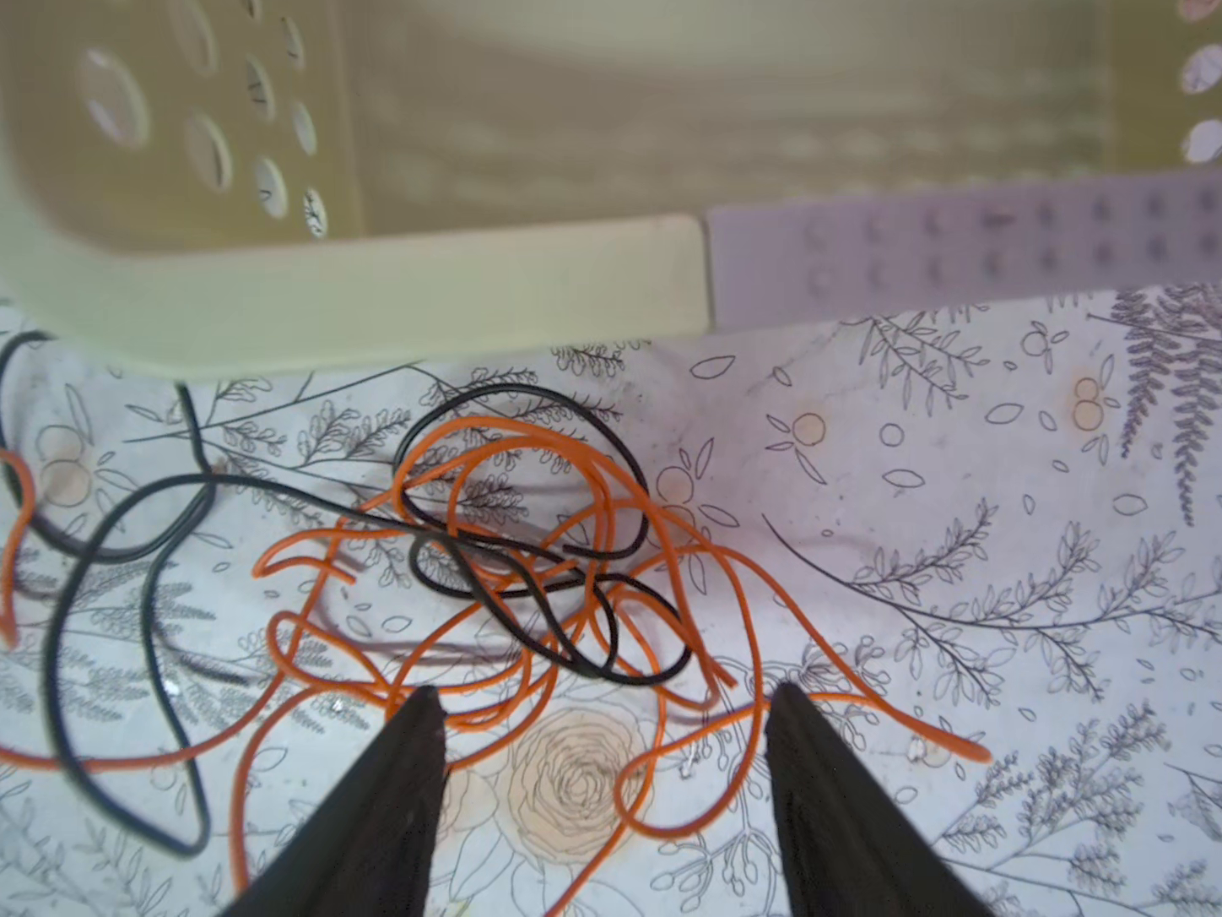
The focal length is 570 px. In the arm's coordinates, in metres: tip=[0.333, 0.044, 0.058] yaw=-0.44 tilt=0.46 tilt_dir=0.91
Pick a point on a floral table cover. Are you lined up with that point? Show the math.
Floral table cover: at (1080, 507)
Spot straight below the gripper: (580, 612)
Offset right in the picture ≈ 0.135 m
Offset up in the picture ≈ 0.021 m
Picture right, in the arm's axes = (cos(yaw), sin(yaw)) = (cos(-0.44), sin(-0.44)) = (0.905, -0.426)
Picture up, in the arm's axes = (-sin(yaw), cos(yaw)) = (0.426, 0.905)
Move = offset right × picture right + offset up × picture up = 0.135 × (0.905, -0.426) + 0.021 × (0.426, 0.905) = (0.131, -0.039) m
Target = tip + move = (0.333, 0.044) + (0.131, -0.039) = (0.464, 0.005) m
Distance to move = √(0.131² + (-0.039)²) = 0.137 m
Lined up (within 0.02 m)? 0.137 ≥ 0.02, so no
